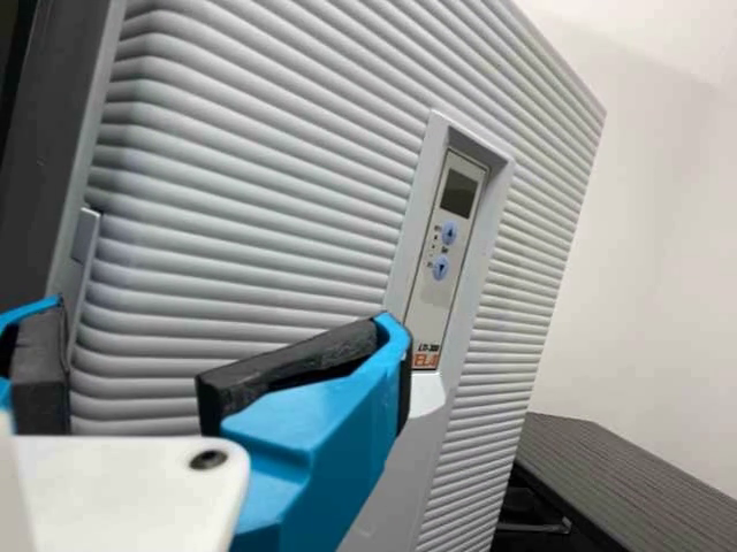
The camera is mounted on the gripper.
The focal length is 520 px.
Please report the distance between the lens and the spot at pixel (554,175). (Unit: centimeters) Just the number.
32.3
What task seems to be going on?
Opening or closing an appliance door
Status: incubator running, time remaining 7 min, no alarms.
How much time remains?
7 min
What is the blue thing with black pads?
It is a finger of the gripper.
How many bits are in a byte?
Eight bits
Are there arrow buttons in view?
Yes, two of them
